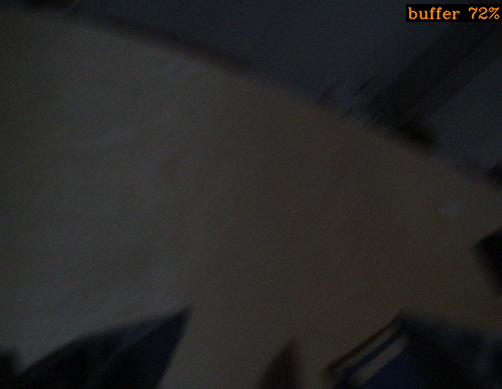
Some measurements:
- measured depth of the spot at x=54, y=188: 0.167 meters
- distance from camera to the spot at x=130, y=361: 0.077 meters
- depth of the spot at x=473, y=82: 1.819 meters
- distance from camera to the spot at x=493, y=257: 0.357 meters
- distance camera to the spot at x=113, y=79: 0.228 meters
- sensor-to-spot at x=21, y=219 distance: 0.150 meters
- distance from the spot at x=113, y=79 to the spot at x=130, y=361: 0.208 meters
